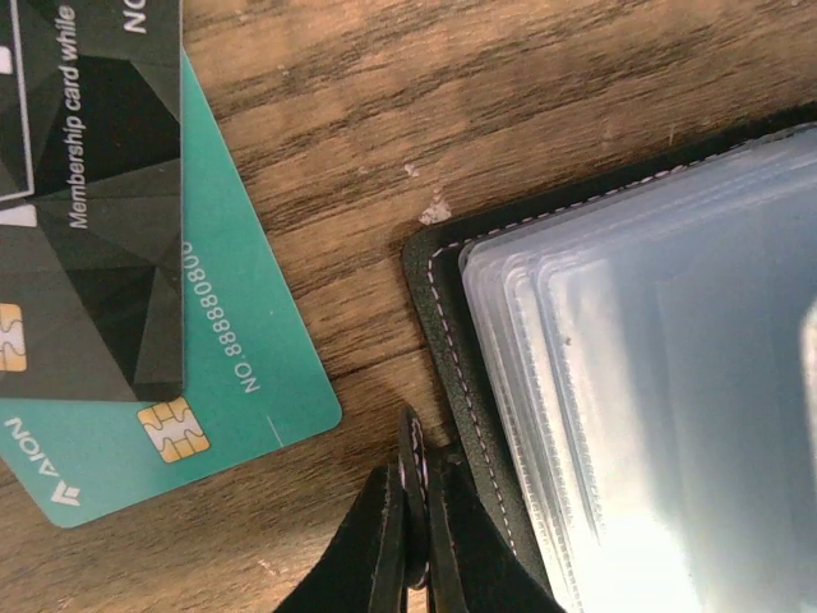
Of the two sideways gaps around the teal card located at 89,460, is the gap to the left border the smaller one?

Yes

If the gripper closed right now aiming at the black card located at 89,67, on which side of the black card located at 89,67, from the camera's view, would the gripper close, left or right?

Right

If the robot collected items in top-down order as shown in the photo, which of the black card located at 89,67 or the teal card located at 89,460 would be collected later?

The teal card

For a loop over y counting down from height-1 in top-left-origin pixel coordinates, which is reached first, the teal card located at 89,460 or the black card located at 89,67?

The teal card

